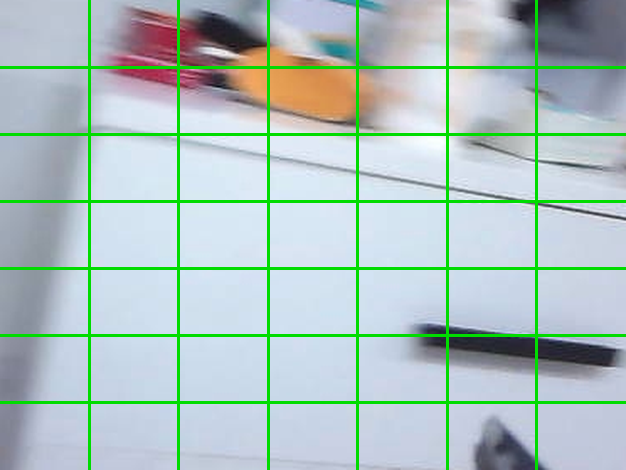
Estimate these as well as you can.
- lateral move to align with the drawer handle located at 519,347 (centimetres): 18 to the right
